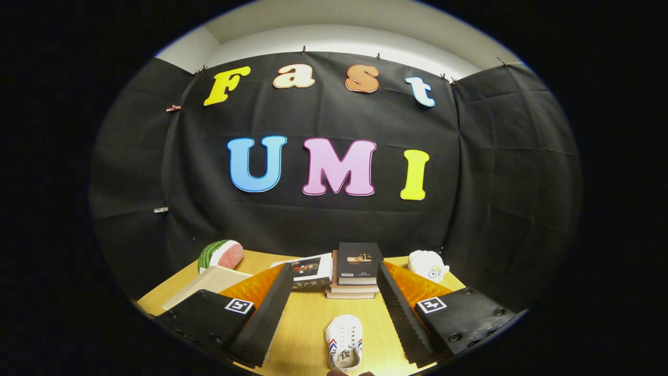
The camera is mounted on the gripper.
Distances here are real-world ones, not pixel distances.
[INFO] est. distance point (270, 116) to point (255, 127): 10.4 cm
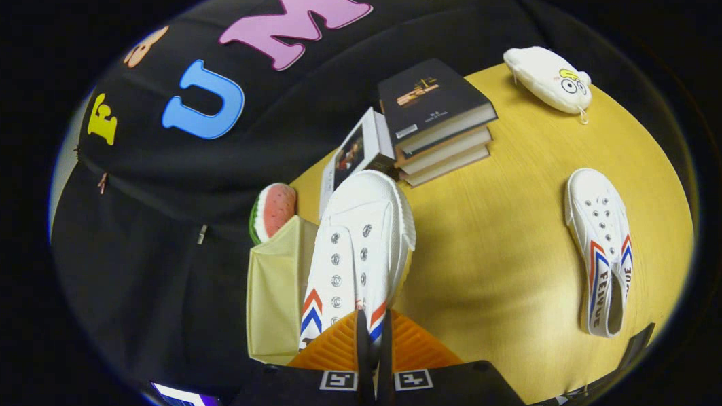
[INFO] est. distance point (405, 288) to point (220, 273): 103.8 cm
